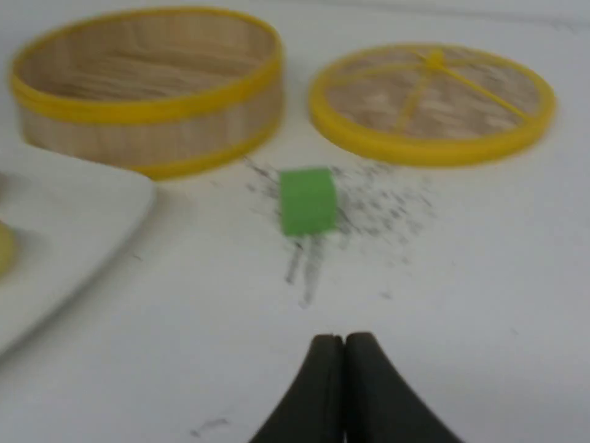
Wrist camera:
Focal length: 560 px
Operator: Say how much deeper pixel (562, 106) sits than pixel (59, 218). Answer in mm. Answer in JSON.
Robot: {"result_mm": 134}
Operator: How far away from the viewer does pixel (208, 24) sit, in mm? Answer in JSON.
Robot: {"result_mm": 561}
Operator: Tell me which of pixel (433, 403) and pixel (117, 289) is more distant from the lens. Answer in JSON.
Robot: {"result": "pixel (117, 289)"}
